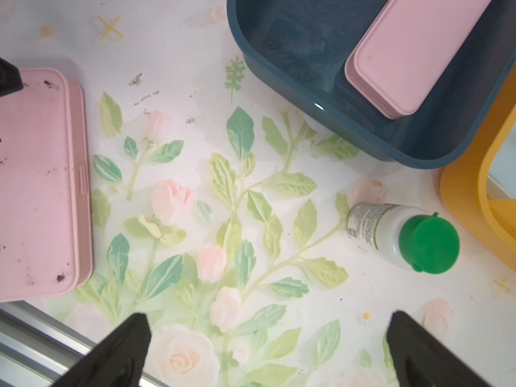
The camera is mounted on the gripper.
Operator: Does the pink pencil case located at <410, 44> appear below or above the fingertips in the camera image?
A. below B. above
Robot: B.
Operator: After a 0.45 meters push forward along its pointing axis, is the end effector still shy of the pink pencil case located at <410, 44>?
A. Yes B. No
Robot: B.
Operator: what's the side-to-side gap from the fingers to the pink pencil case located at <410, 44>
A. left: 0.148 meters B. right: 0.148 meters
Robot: B.
